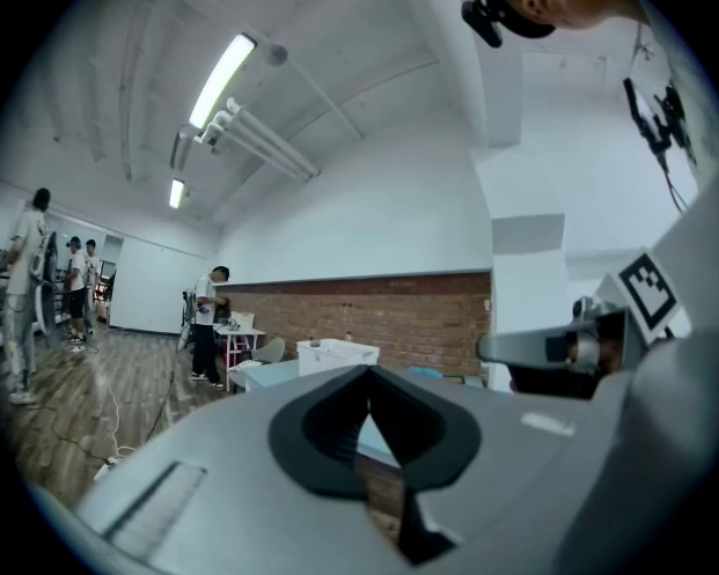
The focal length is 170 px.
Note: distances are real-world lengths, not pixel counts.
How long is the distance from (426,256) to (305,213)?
150.9cm

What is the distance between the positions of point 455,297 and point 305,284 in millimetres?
1486

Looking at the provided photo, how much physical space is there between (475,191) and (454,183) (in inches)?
6.47

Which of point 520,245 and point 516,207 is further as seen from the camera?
point 520,245

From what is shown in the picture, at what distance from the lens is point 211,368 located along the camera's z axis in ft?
5.758

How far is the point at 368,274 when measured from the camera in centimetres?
130.0

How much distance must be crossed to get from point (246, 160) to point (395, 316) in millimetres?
3047

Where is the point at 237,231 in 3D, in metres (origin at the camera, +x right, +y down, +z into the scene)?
(-2.583, -1.162, 3.190)

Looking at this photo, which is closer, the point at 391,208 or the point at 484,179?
the point at 484,179

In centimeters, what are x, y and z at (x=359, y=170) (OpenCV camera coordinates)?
(-0.5, -117.4, 155.1)

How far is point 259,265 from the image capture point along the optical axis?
2299 millimetres

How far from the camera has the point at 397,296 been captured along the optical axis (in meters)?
1.292

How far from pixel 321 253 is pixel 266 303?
4.131ft

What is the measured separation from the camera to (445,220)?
1.042m

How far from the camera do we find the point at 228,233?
363.6cm

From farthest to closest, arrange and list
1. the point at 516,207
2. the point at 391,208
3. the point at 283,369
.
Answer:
the point at 391,208
the point at 283,369
the point at 516,207

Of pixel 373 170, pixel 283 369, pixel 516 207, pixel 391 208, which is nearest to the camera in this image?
pixel 516 207

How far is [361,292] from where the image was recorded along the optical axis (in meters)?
1.471

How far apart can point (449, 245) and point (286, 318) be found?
1.839 meters

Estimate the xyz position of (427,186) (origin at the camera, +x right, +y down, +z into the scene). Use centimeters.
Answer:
(50.8, -75.2, 113.8)

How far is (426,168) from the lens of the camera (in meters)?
1.159

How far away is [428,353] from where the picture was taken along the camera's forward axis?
1102 mm

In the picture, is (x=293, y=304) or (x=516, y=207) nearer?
(x=516, y=207)
